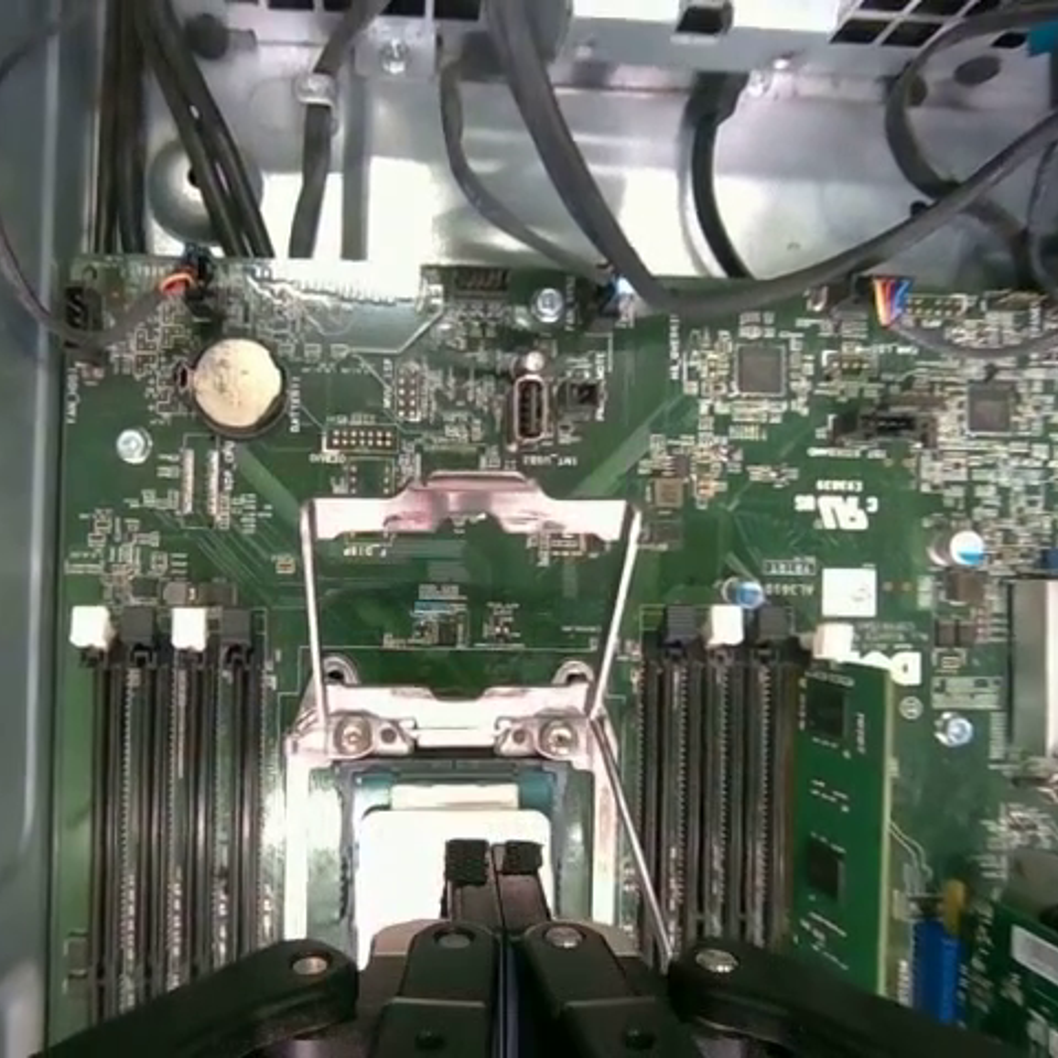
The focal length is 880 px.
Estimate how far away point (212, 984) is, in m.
0.100
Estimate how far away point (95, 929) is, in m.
0.194
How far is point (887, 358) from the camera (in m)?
0.211
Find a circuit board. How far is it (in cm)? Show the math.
Pixel: (805, 461)
Endpoints: (58, 650), (1010, 650)
Size in pixels = 1010 − 58 = 952 px
True size ≈ 22.4 cm
Depth = focal length × true size / size in pixels = 880 × 22.4 / 952 = 20.7 cm
